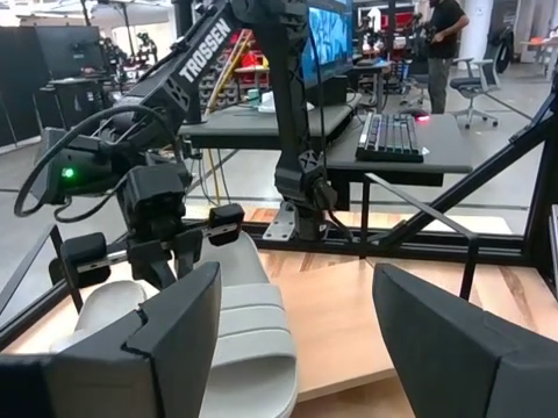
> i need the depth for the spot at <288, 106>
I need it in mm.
565mm
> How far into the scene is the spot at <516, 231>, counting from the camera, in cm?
67.3cm
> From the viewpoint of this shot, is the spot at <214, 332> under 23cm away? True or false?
True
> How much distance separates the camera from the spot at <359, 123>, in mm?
1209mm
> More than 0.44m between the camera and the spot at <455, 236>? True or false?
True
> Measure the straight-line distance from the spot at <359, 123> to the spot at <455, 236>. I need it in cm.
64.2cm
